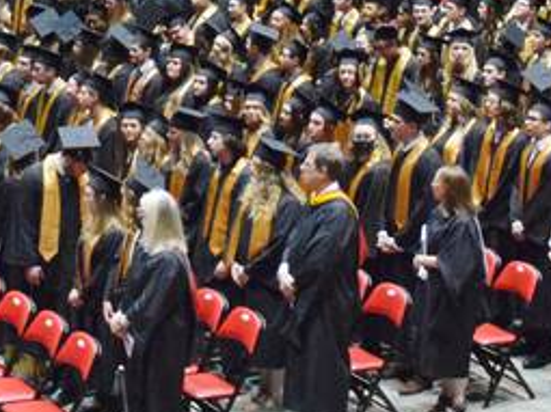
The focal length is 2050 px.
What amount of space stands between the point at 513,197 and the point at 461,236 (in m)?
1.41

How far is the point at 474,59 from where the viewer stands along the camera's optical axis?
15.3 metres

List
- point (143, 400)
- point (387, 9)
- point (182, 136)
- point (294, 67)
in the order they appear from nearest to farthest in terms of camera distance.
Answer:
point (143, 400) < point (182, 136) < point (294, 67) < point (387, 9)

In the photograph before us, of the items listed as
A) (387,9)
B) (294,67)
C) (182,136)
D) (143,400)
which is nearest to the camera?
(143,400)

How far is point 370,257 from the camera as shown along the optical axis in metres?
12.2

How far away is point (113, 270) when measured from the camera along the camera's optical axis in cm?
1067

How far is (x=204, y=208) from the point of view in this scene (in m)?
11.8

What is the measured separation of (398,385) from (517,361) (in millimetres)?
870

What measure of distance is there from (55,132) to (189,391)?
3842mm

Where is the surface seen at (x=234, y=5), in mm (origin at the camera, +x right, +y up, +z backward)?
(-334, 1636, -16678)

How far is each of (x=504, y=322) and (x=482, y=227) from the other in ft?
1.97

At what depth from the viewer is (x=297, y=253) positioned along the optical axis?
1062 cm

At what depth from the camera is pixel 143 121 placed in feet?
39.4

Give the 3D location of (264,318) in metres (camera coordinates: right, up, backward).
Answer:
(-0.06, -0.61, -11.27)

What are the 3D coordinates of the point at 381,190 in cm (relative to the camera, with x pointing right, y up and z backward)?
(63, 9, -1213)

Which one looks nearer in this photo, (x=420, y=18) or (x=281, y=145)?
(x=281, y=145)

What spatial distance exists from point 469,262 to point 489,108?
181 centimetres

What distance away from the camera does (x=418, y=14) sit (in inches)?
676

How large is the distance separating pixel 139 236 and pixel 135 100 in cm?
355

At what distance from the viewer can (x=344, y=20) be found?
17.5 meters

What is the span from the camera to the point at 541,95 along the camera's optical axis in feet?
41.3

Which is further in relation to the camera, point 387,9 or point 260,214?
point 387,9

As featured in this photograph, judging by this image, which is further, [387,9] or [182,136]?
[387,9]
